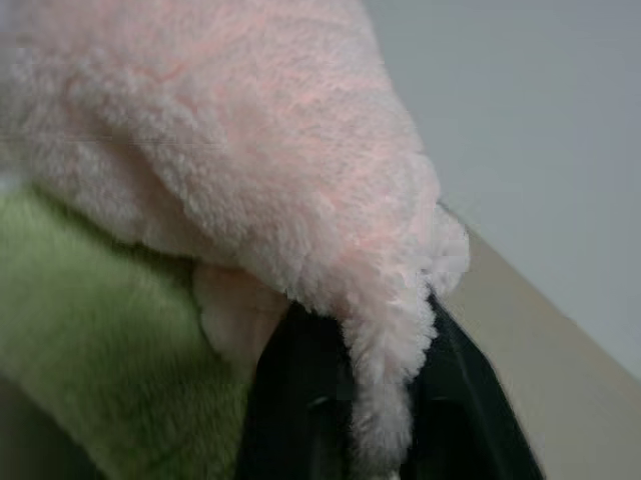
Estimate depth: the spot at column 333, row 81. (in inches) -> 3.0 inches
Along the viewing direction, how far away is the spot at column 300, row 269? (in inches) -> 2.5 inches
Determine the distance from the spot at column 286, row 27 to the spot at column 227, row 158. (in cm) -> 3.2 centimetres
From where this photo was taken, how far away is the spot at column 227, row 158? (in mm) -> 63 millimetres
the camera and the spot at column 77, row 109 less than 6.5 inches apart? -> yep
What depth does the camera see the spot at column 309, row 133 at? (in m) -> 0.069 metres
